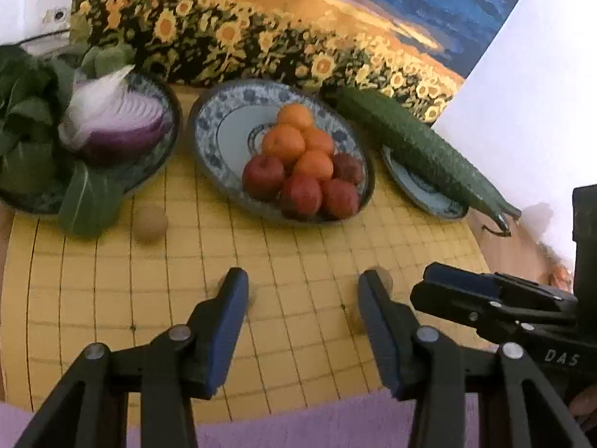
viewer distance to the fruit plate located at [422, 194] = 328 millimeters
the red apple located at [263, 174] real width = 29 millimeters
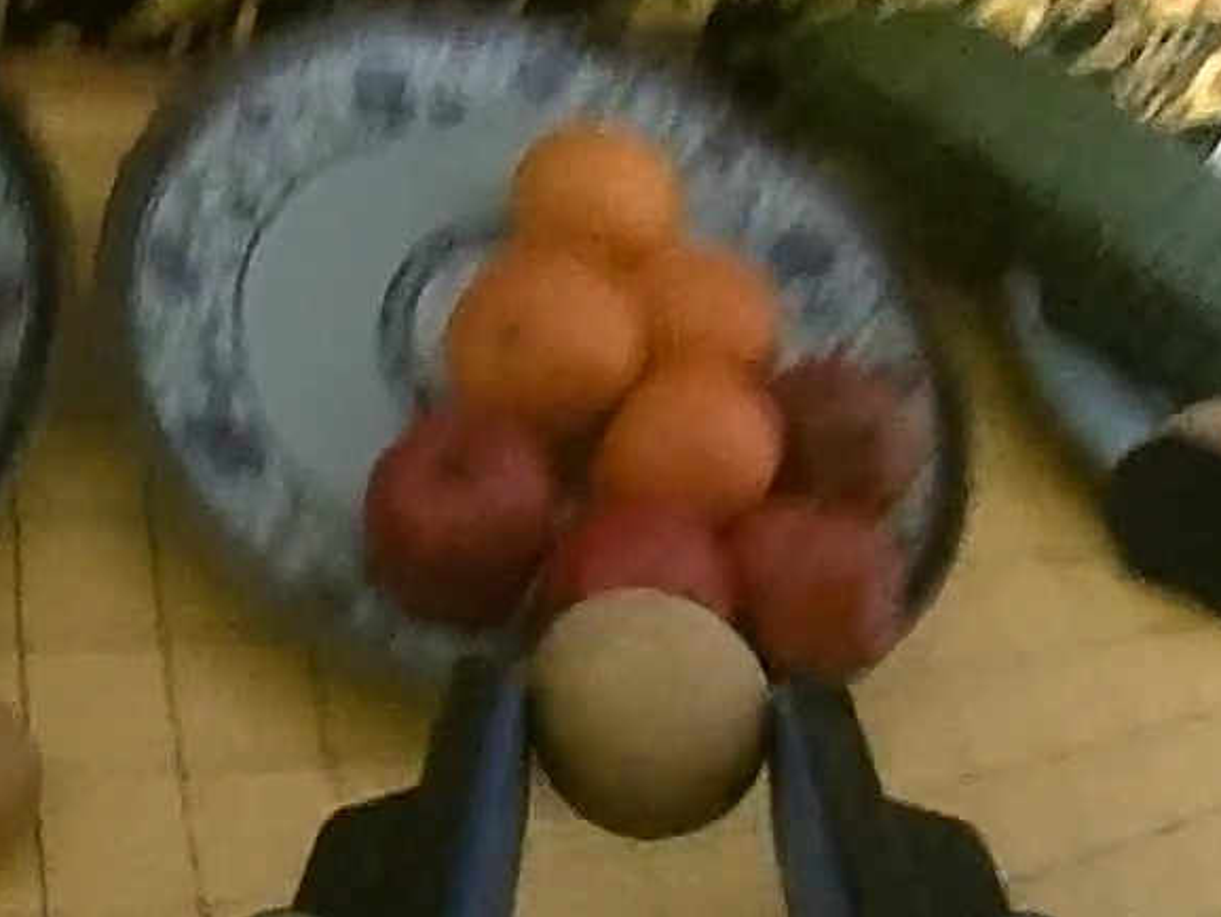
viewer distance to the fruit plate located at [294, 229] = 254 millimeters
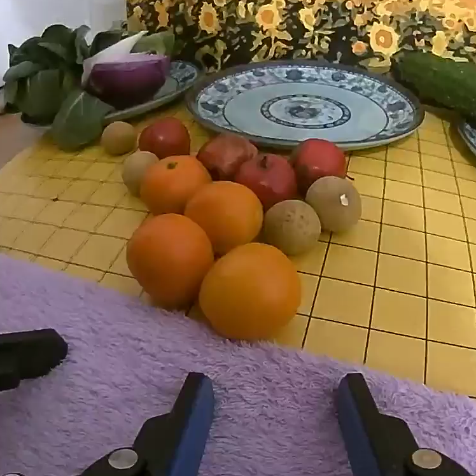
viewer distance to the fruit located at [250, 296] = 129 millimeters
